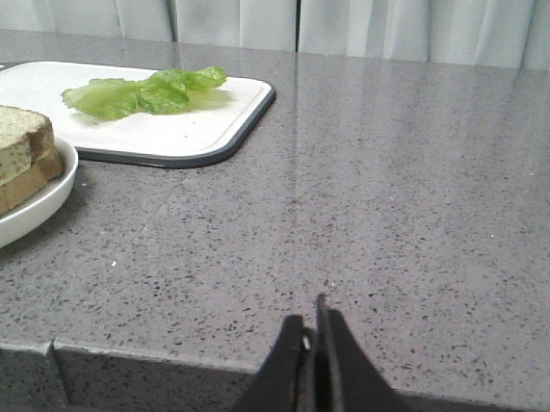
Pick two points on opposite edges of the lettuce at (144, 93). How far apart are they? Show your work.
True size ≈ 14.0 cm
Edges: (64, 103), (220, 85)
Size in pixels = √((220 - 64)² + (103 - 85)²) = 157 px
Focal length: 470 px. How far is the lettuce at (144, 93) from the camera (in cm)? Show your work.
Distance from the camera = focal length · true size / size in pixels = 470 · 14.0 / 157 = 41.9 cm
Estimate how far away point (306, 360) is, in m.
0.092
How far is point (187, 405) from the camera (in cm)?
20.4
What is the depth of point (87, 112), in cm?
40.5
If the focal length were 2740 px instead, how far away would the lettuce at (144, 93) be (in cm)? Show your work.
Distance from the camera = focal length · true size / size in pixels = 2740 · 14.0 / 157 = 244.3 cm
